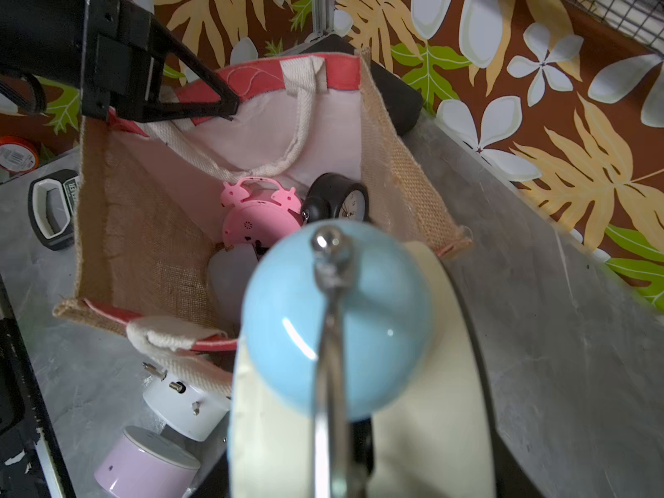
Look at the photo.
Operator: distance from camera to the spot at (208,137), in inches?
Robot: Roughly 11.0in.
Operator: I want to know how far the spot at (583,75) is from the spot at (184,126). (in inches)
Robot: Roughly 19.0in.
Operator: Range to the spot at (583,75), in inches?
Robot: Roughly 13.6in.
Operator: Let me know the depth of the spot at (184,126). (in inches)
Robot: 9.9in.
Operator: Not the pixel distance, the real one: how far is the spot at (113,477) from the spot at (242,92), in inches?
Robot: roughly 13.2in
Operator: What is the direct line distance between the spot at (208,137) and the spot at (46,464), in inches?
Robot: About 15.1in apart.
Operator: The spot at (532,245): less than 7in from camera? Return a boolean.
Robot: false
Operator: Is the spot at (46,464) farther from the camera than the spot at (242,92)? Return a boolean.
Robot: true
